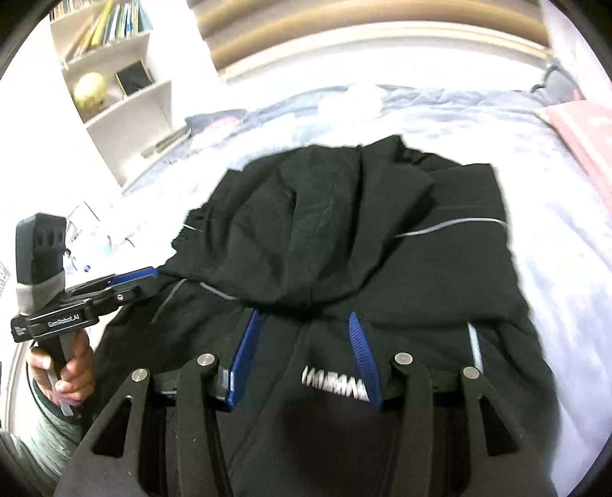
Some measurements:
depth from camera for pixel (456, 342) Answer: roughly 5.7 inches
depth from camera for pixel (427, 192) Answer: roughly 7.8 inches
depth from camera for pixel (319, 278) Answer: roughly 7.4 inches
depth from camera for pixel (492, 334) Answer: roughly 5.3 inches
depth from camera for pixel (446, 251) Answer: roughly 6.7 inches
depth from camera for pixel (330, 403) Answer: roughly 5.7 inches
